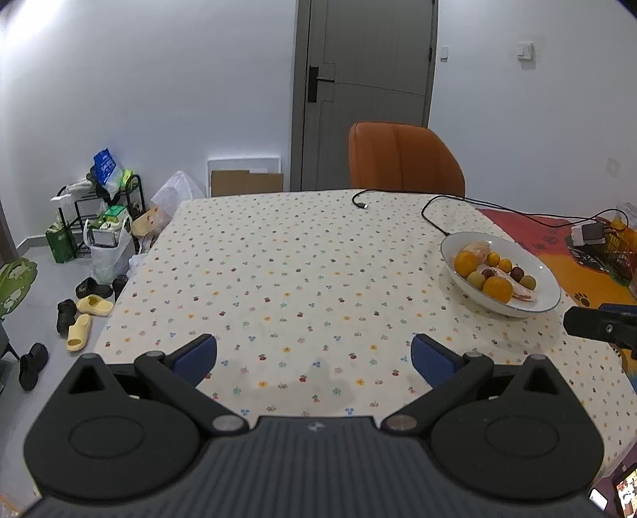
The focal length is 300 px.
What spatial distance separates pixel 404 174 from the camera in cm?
86.1

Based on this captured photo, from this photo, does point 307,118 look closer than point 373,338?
No

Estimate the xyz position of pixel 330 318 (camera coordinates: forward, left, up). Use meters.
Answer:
(0.328, -0.016, -0.057)

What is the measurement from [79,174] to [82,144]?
21.3 cm

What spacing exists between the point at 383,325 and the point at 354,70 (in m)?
1.695

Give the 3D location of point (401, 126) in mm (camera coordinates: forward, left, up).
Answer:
(843, -273, 446)

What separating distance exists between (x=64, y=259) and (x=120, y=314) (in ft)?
6.492

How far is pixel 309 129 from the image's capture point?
1.649 m

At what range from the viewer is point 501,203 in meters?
1.155

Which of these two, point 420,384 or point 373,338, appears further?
point 373,338

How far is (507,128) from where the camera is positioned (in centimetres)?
102.3

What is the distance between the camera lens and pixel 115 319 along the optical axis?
291 millimetres

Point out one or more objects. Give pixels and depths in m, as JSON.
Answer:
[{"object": "floral tablecloth", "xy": [303, 279], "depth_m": 0.385}]

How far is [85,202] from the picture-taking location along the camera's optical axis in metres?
1.547

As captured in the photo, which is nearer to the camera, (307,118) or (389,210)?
(389,210)

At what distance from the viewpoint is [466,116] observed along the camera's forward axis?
1.307m

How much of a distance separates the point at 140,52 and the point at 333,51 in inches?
45.79

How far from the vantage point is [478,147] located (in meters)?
1.264
